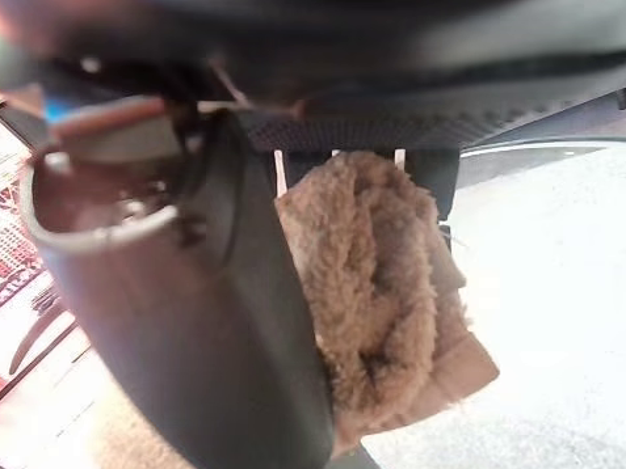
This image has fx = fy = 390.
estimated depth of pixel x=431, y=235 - 93mm
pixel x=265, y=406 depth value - 81mm
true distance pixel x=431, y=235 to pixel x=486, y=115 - 31mm
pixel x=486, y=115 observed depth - 70mm
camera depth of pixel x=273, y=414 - 82mm
